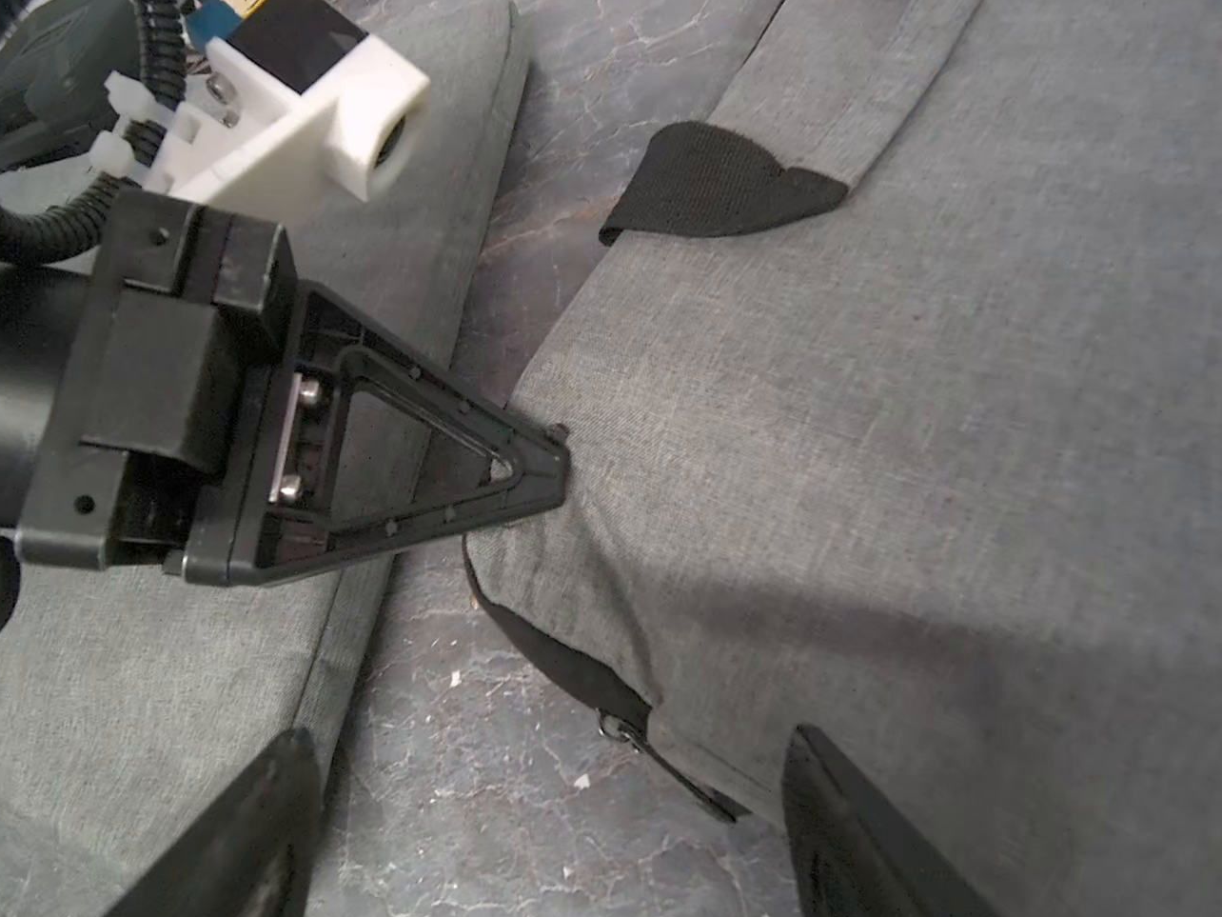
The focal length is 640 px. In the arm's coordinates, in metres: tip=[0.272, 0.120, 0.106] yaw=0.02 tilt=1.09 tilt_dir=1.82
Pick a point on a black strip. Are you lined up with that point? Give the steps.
Black strip: at (711, 188)
Spot straight below the gripper: (702, 823)
Error right in the picture ~ 0.034 m
Error up in the picture ~ 0.163 m
Picture right, in the arm's axes = (cos(yaw), sin(yaw)) = (cos(0.02), sin(0.02)) = (1.000, 0.020)
Picture up, in the arm's axes = (-sin(yaw), cos(yaw)) = (-0.020, 1.000)
Move = error right * picture right + error up * picture up = 0.034 * (1.000, 0.020) + 0.163 * (-0.020, 1.000) = (0.031, 0.164) m
New position = tip + move = (0.272, 0.120) + (0.031, 0.164) = (0.303, 0.284) m
Length of the move = sqrt(0.031**2 + 0.164**2) = 0.167 m
Lined up (within 0.02 m)? 0.167 >= 0.02, so no
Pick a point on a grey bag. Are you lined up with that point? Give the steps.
Grey bag: at (1028, 442)
Spot straight below the gripper: (702, 823)
Error right in the picture ~ 0.091 m
Error up in the picture ~ 0.067 m
Picture right, in the arm's axes = (cos(yaw), sin(yaw)) = (cos(0.02), sin(0.02)) = (1.000, 0.020)
Picture up, in the arm's axes = (-sin(yaw), cos(yaw)) = (-0.020, 1.000)
Move = error right * picture right + error up * picture up = 0.091 * (1.000, 0.020) + 0.067 * (-0.020, 1.000) = (0.090, 0.069) m
New position = tip + move = (0.272, 0.120) + (0.090, 0.069) = (0.362, 0.189) m
Length of the move = sqrt(0.090**2 + 0.069**2) = 0.113 m
Lined up (within 0.02 m)? 0.113 >= 0.02, so no
